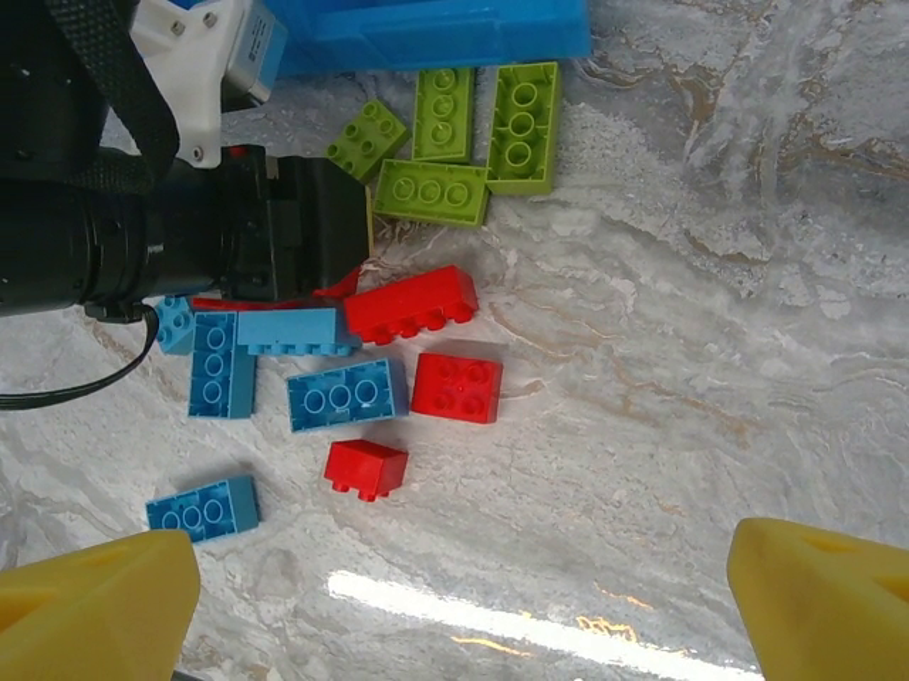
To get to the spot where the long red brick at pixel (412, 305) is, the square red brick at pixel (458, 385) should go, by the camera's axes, 23 mm left, 40 mm up and 1 mm back.
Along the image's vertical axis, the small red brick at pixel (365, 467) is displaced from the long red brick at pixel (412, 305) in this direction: down.
